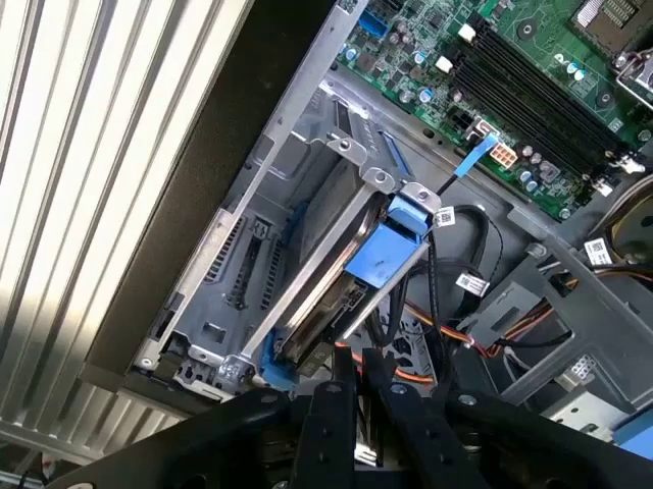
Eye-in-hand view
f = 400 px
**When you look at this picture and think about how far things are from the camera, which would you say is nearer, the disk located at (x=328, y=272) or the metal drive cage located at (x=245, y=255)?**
disk

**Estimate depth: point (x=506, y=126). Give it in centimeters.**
28.1

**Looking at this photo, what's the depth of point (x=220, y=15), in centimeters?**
27.0

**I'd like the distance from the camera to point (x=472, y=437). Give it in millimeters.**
102

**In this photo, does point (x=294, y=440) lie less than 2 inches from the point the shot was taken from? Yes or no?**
no

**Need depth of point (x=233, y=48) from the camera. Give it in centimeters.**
11.8

